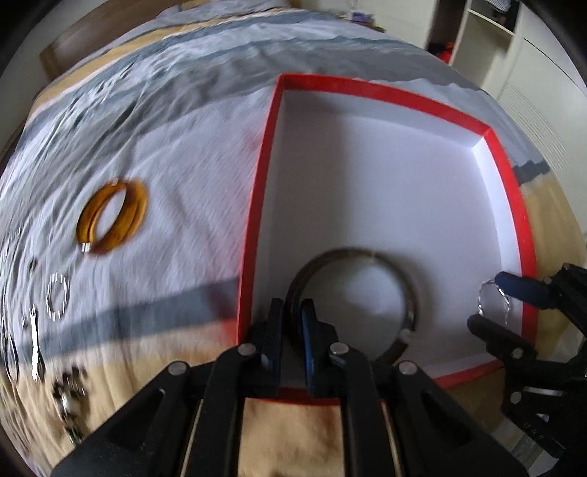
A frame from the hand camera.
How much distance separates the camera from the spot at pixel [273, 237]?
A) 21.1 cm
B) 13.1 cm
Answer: B) 13.1 cm
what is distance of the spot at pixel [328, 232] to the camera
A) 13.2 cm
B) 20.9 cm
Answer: A) 13.2 cm
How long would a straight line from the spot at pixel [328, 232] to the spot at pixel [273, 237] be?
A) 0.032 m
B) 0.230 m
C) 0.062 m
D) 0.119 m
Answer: A) 0.032 m
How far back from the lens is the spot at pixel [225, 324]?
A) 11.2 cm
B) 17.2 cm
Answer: A) 11.2 cm
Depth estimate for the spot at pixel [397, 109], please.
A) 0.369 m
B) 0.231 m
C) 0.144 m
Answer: C) 0.144 m
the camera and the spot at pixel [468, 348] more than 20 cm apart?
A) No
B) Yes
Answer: A) No
